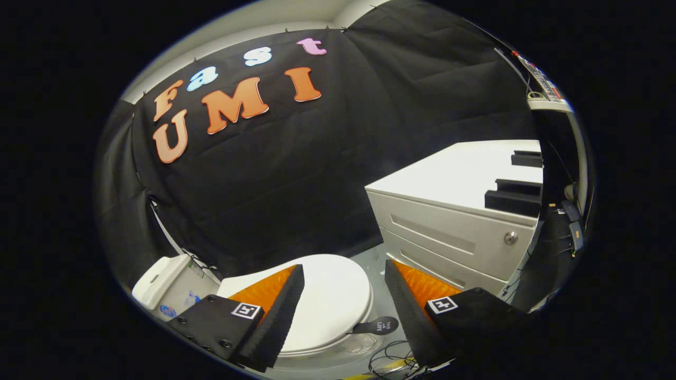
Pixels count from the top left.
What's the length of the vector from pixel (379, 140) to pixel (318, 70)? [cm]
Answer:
~69.9 centimetres.
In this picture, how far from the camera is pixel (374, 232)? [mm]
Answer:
~1238 millimetres.
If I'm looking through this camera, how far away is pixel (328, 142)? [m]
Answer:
~0.973 metres.
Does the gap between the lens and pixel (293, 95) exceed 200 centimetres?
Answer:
No.
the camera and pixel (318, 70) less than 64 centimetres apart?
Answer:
No.
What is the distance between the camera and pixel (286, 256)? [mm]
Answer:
~1116 millimetres.
